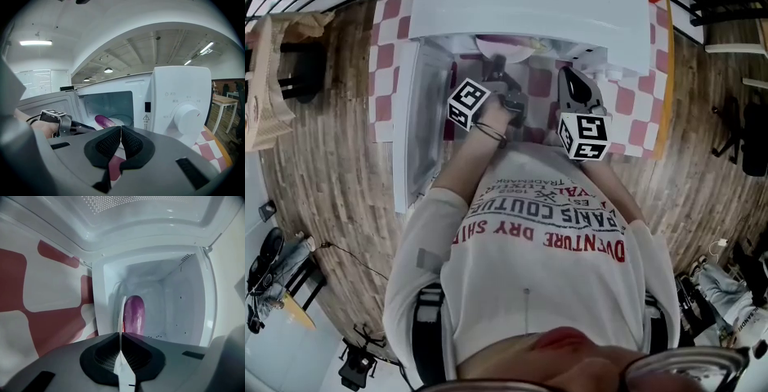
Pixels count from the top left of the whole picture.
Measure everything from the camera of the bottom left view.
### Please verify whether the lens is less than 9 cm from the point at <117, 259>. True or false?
false

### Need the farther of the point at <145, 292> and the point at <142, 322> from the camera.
the point at <145, 292>

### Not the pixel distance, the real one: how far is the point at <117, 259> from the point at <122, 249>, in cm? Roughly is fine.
2 cm

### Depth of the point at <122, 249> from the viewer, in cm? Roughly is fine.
10 cm

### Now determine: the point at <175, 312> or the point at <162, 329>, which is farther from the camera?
the point at <162, 329>

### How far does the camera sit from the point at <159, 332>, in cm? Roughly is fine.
30 cm

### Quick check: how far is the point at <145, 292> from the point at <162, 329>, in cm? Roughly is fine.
21 cm

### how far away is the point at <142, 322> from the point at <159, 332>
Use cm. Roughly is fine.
26 cm

